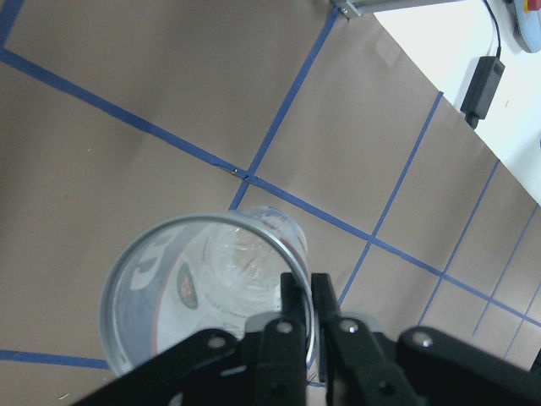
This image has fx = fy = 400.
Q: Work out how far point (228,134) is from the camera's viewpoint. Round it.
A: approximately 16 inches
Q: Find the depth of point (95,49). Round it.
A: approximately 13 inches
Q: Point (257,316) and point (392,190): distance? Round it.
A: approximately 19 inches
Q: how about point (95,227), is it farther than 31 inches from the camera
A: no
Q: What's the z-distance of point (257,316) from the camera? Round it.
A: approximately 5 inches
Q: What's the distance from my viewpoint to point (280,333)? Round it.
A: approximately 4 inches
